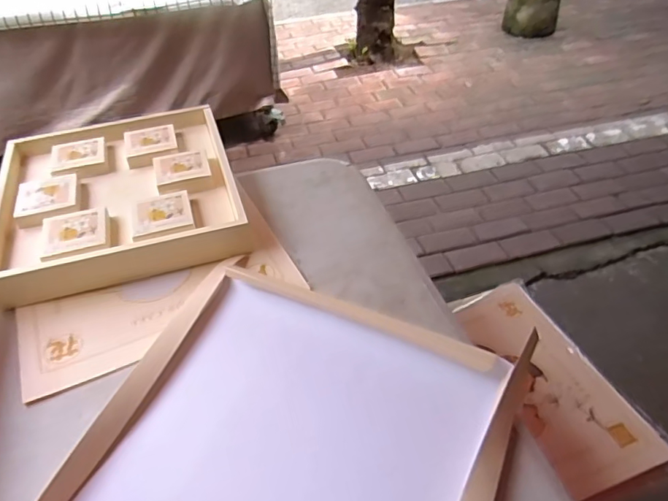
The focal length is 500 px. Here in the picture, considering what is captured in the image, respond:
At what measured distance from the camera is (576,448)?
0.747 m

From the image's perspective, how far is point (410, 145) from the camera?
2426 millimetres

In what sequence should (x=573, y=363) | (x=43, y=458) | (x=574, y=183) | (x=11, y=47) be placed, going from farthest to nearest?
(x=574, y=183)
(x=11, y=47)
(x=573, y=363)
(x=43, y=458)

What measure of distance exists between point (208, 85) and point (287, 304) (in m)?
1.840

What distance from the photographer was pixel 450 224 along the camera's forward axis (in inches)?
77.42

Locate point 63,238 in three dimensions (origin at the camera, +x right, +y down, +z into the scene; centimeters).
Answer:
(-37.7, -1.7, 68.6)

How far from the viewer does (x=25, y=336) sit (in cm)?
62.6

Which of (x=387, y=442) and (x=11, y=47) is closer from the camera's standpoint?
(x=387, y=442)

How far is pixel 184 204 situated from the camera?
0.734m

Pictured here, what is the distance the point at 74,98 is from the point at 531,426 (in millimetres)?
2303

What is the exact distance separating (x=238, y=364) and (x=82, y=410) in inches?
7.03

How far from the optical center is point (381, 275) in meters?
0.700

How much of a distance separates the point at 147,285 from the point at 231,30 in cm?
171.1

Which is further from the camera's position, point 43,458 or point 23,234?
point 23,234

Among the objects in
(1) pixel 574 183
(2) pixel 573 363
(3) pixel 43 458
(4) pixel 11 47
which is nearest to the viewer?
(3) pixel 43 458

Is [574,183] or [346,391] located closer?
[346,391]

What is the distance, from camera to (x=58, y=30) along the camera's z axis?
198.8 centimetres

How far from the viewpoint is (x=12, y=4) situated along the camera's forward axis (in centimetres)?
192.4

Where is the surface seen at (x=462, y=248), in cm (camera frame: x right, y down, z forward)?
(46.8, -0.7, 185.2)

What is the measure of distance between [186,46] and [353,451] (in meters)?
2.014

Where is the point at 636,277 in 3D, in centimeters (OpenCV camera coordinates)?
(105.7, 9.6, 179.9)

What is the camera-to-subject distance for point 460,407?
540 mm

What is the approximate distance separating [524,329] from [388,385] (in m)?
0.444
